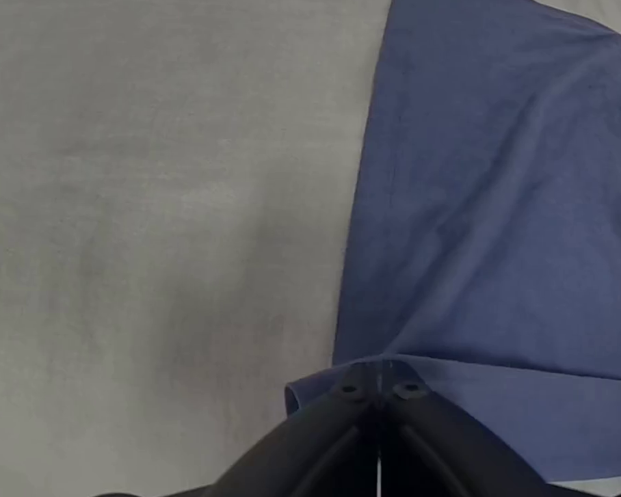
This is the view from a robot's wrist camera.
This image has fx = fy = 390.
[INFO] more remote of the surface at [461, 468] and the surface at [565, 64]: The surface at [565, 64]
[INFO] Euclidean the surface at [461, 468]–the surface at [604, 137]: 29 cm
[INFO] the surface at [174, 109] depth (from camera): 22 cm
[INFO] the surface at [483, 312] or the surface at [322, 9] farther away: The surface at [322, 9]
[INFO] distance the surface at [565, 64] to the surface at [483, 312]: 27 cm
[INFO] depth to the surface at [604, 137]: 24 cm
